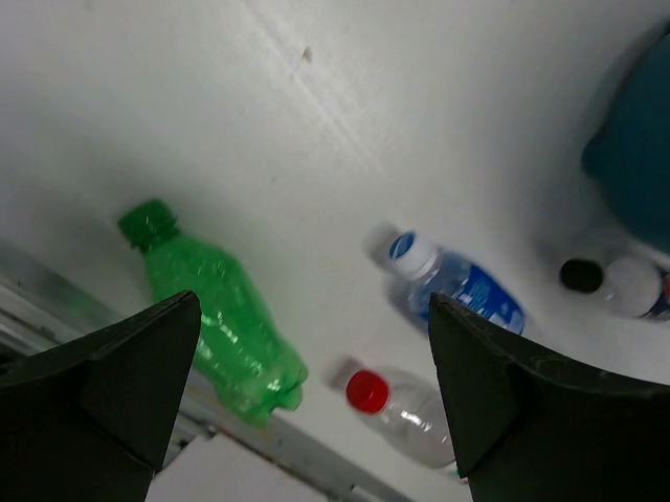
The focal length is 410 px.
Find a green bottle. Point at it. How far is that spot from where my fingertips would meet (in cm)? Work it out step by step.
Where the fingertips would meet: pixel (312, 301), depth ≈ 14.9 cm
Green bottle: pixel (257, 373), depth ≈ 25.9 cm
Forward = object depth - fingertip depth = 25.9 - 14.9 = 11.0 cm
Right of the fingertips ≈ -3.9 cm
Down from the fingertips ≈ 5.8 cm
Total distance = √(forward² + right² + down²) = √(11.0² + (-3.9)² + 5.8²) = 13.0 cm
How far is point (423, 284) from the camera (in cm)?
30.4
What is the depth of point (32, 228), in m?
0.240
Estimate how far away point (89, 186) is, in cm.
24.2
